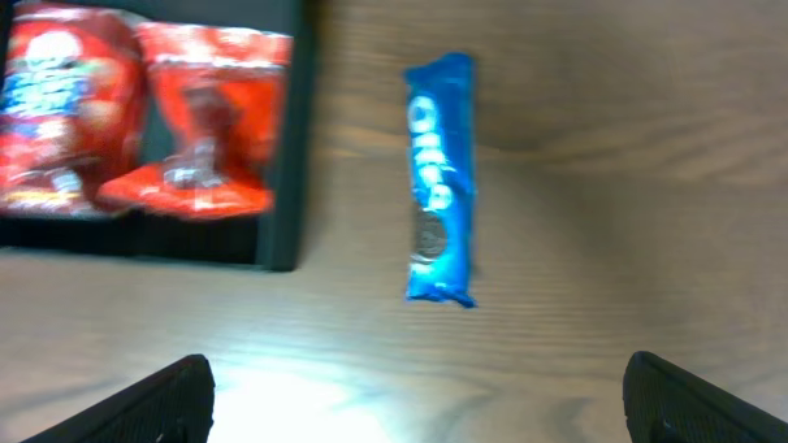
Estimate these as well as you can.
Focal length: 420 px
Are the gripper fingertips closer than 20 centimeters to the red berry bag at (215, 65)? No
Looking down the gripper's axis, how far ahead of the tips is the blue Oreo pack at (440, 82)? The blue Oreo pack at (440, 82) is 24.8 centimeters ahead.
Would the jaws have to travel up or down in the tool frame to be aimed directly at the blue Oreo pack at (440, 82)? For pointing at the blue Oreo pack at (440, 82), the required vertical shift in the gripper frame is up.
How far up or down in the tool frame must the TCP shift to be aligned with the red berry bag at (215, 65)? The gripper's vertical error to the red berry bag at (215, 65), expressed in its own frame, is 5.5 centimeters up.
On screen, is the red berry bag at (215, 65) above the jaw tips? Yes.
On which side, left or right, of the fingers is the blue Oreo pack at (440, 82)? The answer is right.
